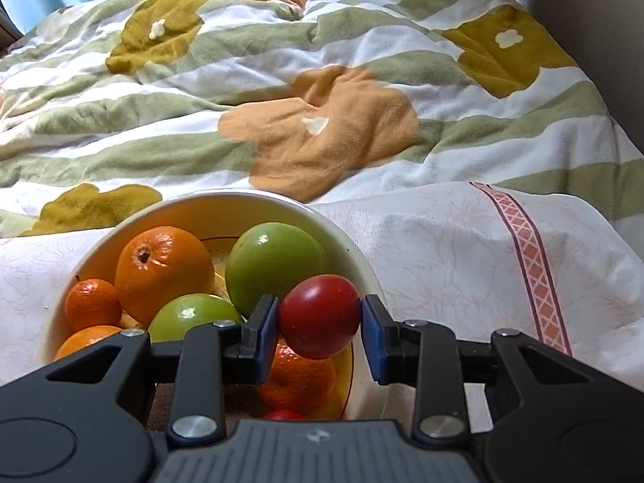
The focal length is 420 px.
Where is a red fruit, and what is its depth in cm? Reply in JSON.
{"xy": [320, 324], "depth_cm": 12.7}
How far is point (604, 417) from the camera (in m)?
0.050
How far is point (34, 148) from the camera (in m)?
0.701
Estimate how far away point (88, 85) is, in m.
0.786
